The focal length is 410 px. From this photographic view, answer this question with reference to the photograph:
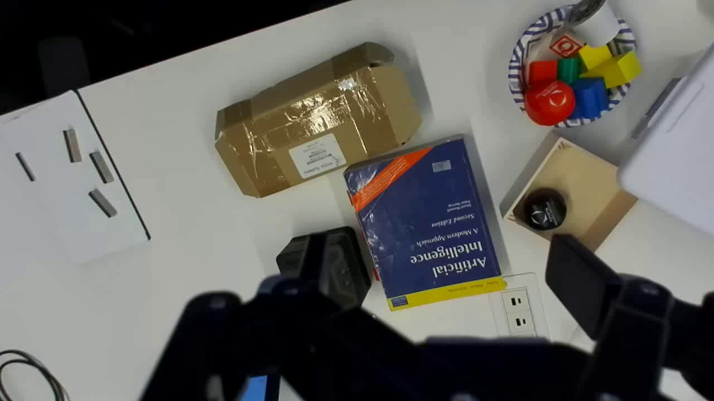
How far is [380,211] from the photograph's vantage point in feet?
2.03

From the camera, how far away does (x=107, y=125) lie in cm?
71.4

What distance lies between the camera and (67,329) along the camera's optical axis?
2.867 ft

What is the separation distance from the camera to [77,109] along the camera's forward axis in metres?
0.69

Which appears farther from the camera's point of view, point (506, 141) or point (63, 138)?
point (63, 138)

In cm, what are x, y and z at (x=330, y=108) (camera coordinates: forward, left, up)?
(56.8, 4.1, 12.9)

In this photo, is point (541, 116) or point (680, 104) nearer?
point (680, 104)

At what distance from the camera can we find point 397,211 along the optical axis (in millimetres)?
615

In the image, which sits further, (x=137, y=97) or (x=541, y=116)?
(x=137, y=97)

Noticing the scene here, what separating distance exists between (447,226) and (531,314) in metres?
0.21

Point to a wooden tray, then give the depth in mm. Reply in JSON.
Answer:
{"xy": [585, 189], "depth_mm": 589}

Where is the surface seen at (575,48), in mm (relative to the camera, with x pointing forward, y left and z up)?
(518, -272, 195)

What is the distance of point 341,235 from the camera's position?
649mm

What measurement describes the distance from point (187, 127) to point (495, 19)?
19.84 inches

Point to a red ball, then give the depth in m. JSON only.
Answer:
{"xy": [550, 102], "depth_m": 0.501}

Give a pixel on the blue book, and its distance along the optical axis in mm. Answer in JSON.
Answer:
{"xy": [424, 217], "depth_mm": 609}

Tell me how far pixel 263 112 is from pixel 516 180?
0.38 m

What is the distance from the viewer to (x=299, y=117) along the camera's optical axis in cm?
57.9

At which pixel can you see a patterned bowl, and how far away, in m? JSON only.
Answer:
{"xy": [519, 72], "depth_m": 0.536}

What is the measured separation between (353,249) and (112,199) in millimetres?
440

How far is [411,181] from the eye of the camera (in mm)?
599
